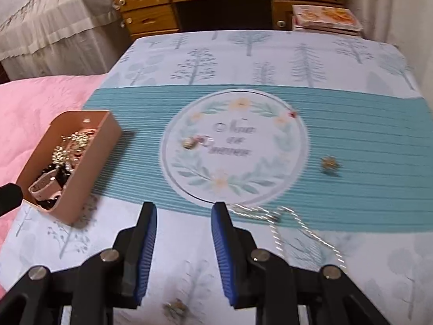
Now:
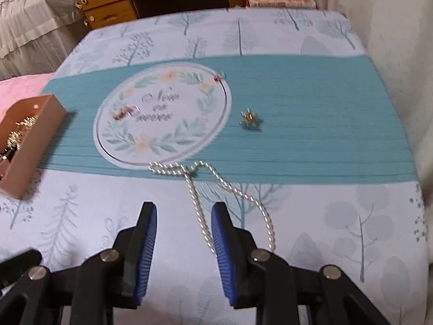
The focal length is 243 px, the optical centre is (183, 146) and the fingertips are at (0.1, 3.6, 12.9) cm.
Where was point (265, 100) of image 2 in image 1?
[340, 143]
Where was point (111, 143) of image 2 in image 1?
[183, 176]
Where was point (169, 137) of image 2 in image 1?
[249, 177]
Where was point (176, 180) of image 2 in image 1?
[260, 224]
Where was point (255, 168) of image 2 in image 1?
[335, 216]
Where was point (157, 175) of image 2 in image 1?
[239, 218]
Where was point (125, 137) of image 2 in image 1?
[199, 170]
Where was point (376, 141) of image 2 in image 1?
[431, 190]
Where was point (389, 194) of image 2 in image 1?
out of view
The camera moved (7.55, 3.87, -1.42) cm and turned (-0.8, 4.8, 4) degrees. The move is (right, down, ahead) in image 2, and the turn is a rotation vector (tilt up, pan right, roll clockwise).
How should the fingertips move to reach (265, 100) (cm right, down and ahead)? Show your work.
Same point in image 1: (340, 143)
Lens distortion: too large to triangulate
Depth ≈ 30.4 cm
Right of the camera ≈ 10.8 cm
Down from the camera ≈ -6.0 cm
From the fingertips = (right, down, depth) − fingertips = (10.8, -6.0, 30.4) − (0.1, 3.6, 12.9) = (10.7, -9.6, 17.5) cm
Between the fingers? no
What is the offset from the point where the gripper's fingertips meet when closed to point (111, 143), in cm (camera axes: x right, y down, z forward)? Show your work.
Same point in image 1: (183, 176)
Lens distortion: small
Corrected for the turn = (183, 176) rotated by (0.8, -4.8, -4) degrees = (165, 173)
Shift in x = 165 − 111 = 54 px
Pixels from centre = 165 − 183 = -18 px
Depth = (focal length × move right − pixels from centre × move ahead) / shift = (243 × 7.55 − (-18) × (-1.42)) / 54 = (1834.65 − 25.56) / 54 = 1809.09 / 54 = 33.5 cm
Right of the camera ≈ -10.3 cm
Down from the camera ≈ -0.4 cm
From the fingertips = (right, down, depth) − fingertips = (-10.3, -0.4, 33.5) − (0.1, 3.6, 12.9) = (-10.4, -4.0, 20.6) cm
Between the fingers? no
